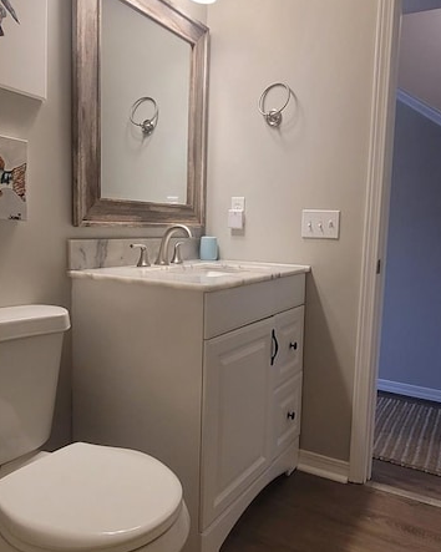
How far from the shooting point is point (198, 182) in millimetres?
1952

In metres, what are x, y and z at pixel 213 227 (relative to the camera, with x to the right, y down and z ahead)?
(-0.02, -0.24, 2.02)

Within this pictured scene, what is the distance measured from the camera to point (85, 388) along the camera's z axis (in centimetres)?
149

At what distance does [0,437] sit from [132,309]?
1.50 ft

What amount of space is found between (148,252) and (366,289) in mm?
884

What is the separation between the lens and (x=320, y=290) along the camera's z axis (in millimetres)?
1778

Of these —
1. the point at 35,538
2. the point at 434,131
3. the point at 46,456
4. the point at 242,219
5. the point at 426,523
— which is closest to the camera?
the point at 35,538

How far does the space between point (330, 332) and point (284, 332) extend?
243 mm

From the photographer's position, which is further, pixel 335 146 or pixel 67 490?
pixel 335 146

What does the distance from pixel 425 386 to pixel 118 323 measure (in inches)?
81.7

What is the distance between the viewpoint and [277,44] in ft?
5.75

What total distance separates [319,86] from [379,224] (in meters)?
0.62

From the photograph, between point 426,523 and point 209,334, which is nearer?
point 209,334

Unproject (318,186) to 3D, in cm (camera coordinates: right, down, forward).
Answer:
(41, -38, 173)

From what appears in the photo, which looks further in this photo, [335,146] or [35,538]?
[335,146]

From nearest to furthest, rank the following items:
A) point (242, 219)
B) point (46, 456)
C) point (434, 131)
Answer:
point (46, 456)
point (242, 219)
point (434, 131)

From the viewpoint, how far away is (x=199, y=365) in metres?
1.23

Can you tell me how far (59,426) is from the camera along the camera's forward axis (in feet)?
4.99

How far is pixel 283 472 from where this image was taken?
5.83 ft

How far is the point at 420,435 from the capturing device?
2178mm

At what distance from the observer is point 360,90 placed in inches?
62.9

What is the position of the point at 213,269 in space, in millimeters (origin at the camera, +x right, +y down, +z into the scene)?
(-20, -34, 1779)

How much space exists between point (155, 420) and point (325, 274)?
879mm
